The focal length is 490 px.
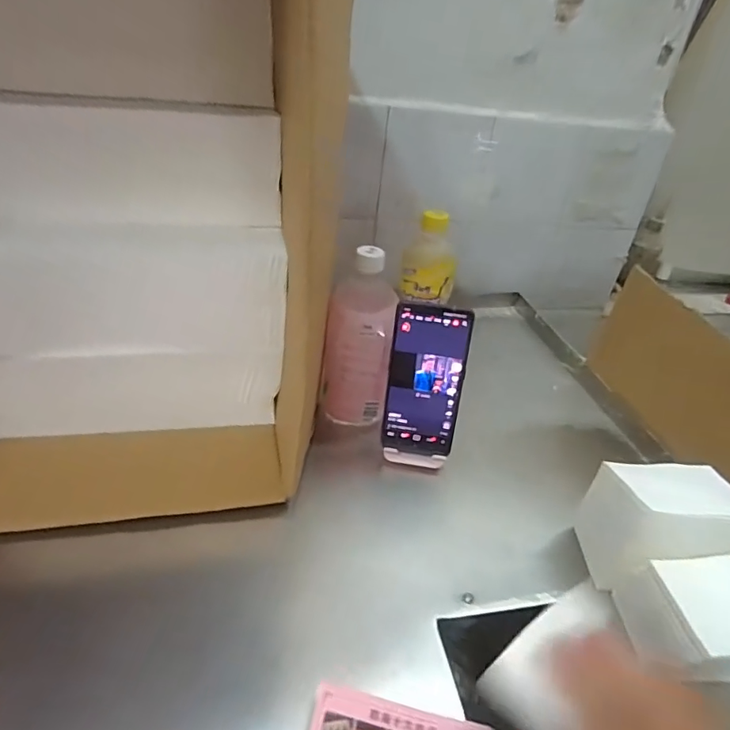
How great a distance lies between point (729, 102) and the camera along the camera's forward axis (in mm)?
1162

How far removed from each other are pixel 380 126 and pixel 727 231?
1.068 metres

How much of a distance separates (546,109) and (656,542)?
0.589 metres

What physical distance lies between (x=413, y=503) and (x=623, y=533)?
0.270 metres

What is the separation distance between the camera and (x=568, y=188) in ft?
2.459

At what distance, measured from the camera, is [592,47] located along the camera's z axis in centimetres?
64.9

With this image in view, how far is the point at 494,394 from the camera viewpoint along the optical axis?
2.142ft

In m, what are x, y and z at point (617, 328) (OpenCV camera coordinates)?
(0.312, -0.045, 0.600)

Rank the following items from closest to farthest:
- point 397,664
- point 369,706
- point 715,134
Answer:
point 369,706, point 397,664, point 715,134

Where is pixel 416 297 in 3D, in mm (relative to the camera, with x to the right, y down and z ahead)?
(62, -81, 581)

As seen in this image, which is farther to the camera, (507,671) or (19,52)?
(19,52)

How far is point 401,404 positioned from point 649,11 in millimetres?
615

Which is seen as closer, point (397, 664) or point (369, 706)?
point (369, 706)

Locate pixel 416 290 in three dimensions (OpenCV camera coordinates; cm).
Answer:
(6.1, -8.9, 57.7)

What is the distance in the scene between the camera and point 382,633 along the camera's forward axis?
0.612 meters

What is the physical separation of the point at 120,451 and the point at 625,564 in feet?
1.604

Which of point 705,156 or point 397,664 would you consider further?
point 705,156

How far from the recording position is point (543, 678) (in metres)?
0.262

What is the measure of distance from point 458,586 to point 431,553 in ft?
0.162

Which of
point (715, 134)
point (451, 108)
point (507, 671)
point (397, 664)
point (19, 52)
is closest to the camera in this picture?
point (507, 671)

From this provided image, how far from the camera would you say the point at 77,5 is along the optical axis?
0.543m

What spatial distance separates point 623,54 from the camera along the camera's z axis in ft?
2.160

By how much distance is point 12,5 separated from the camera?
484 millimetres
